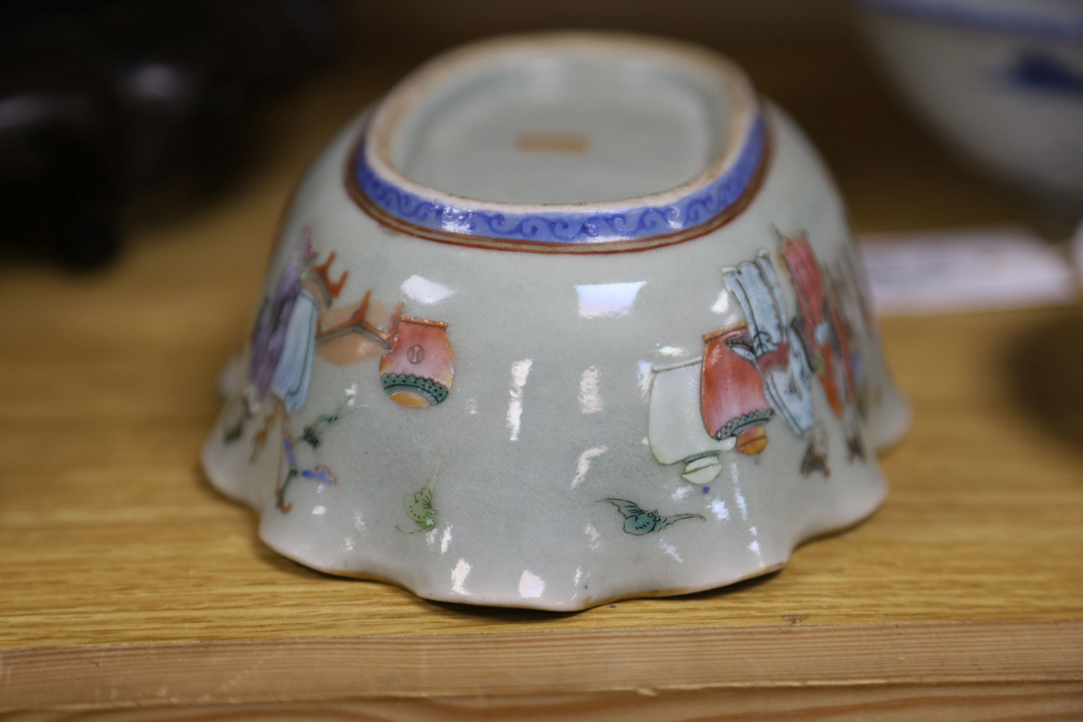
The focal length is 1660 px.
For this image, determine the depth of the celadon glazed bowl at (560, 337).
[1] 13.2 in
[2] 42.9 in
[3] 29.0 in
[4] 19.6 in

[1] 13.2 in

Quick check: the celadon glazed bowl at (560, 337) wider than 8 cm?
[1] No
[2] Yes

[2] Yes

